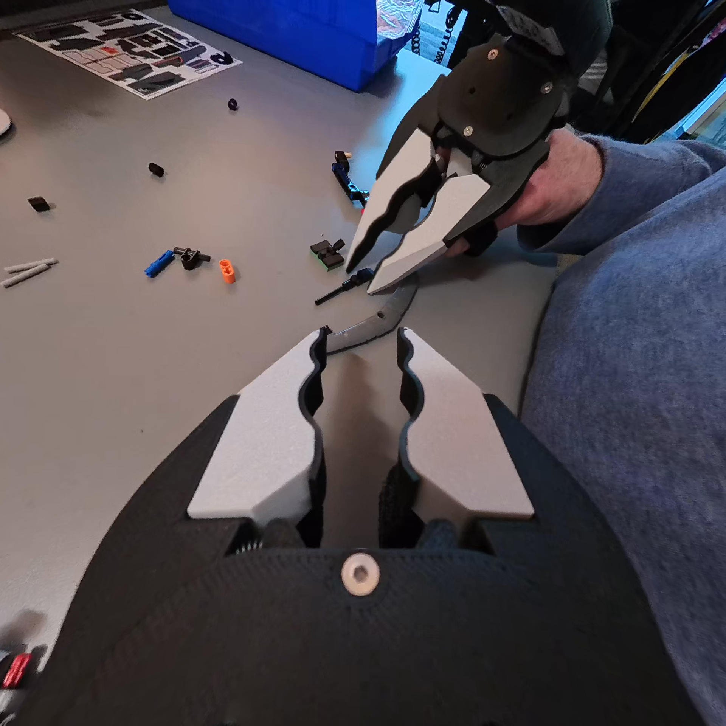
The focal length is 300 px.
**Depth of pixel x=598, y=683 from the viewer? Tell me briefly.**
Estimated at 1.5 in.

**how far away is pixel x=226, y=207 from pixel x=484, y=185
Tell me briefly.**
Close to 7.7 in.

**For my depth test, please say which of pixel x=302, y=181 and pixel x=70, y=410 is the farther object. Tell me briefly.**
The farther one is pixel x=302, y=181.

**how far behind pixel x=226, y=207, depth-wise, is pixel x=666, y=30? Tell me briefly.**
By about 33.3 in.

